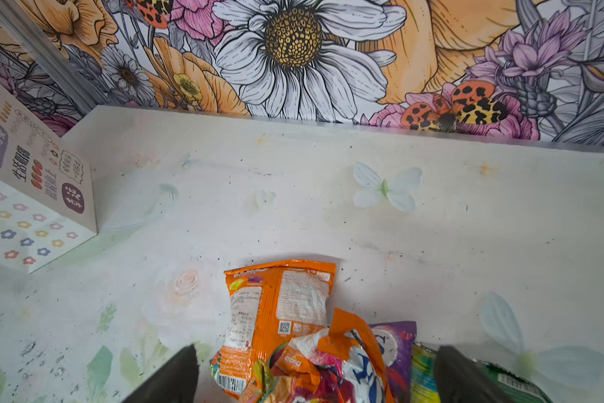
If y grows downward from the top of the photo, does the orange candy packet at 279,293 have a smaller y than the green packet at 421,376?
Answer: yes
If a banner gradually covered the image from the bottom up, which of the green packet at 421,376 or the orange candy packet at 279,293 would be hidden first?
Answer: the green packet
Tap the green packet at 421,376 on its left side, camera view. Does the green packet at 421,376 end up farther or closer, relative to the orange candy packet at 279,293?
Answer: farther
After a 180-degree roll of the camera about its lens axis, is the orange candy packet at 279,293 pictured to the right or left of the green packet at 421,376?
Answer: right
